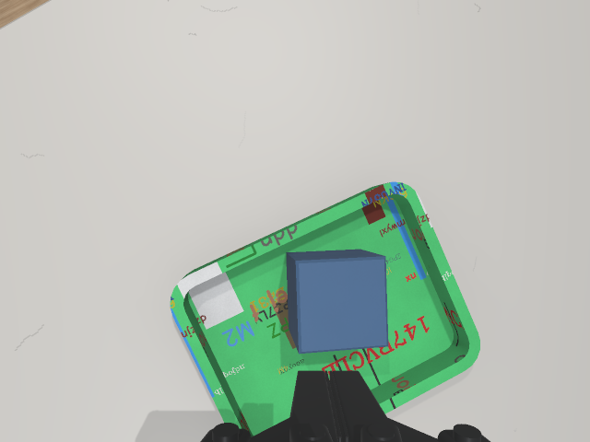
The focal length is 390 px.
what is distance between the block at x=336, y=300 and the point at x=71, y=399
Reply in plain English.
My estimate is 15.5 centimeters.
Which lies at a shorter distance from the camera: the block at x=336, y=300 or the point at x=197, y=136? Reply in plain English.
The block at x=336, y=300 is closer.
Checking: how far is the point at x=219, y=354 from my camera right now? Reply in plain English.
Roughly 22.0 centimeters.
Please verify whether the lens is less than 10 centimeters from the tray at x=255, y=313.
no
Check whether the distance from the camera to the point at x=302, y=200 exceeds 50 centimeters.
no
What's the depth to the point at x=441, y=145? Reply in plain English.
Estimated at 23.9 centimeters.
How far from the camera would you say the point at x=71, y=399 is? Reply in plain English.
Estimated at 21.3 centimeters.
